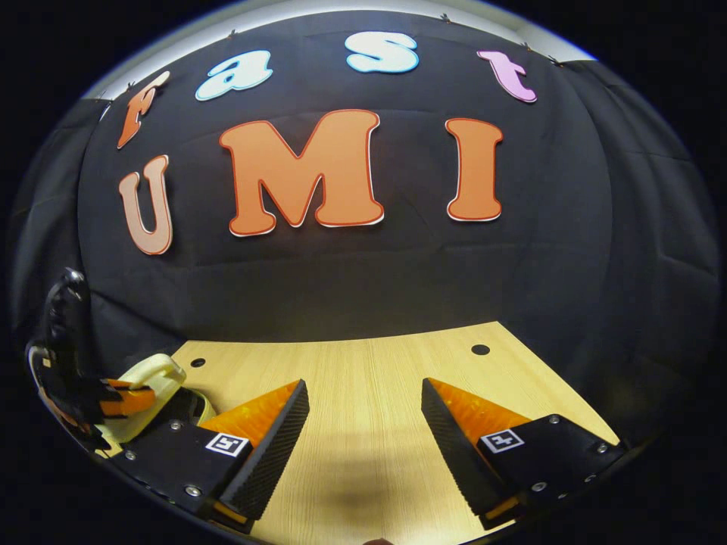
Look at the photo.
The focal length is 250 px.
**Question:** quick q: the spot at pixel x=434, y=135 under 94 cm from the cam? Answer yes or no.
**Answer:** yes

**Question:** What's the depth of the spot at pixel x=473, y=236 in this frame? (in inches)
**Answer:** about 22 in

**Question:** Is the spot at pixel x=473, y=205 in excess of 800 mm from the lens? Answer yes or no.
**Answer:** no

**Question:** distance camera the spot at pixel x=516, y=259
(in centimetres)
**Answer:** about 60 cm

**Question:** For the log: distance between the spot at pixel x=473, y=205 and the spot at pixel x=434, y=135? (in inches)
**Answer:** about 8 in

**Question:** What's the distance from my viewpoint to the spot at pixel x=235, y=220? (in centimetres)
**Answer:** about 49 cm

